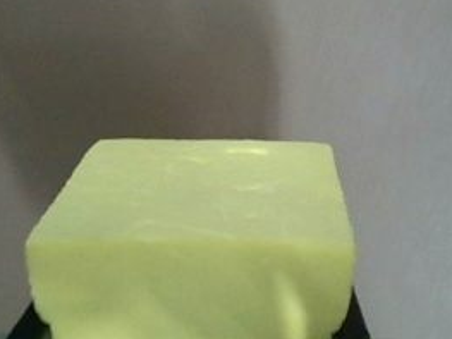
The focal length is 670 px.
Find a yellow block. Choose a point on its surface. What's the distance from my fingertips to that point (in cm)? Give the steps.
Where the fingertips would meet: at (200, 325), depth ≈ 16.4 cm
Yellow block: at (193, 262), depth ≈ 12.3 cm
Ahead = object depth - fingertip depth = 12.3 - 16.4 = -4.1 cm
Right of the fingertips ≈ 0.1 cm
Down from the fingertips ≈ -2.7 cm
Distance = √(ahead² + right² + down²) = √((-4.1)² + 0.1² + (-2.7)²) = 4.9 cm
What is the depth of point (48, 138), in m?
0.21
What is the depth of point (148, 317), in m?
0.13
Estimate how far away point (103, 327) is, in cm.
12.6
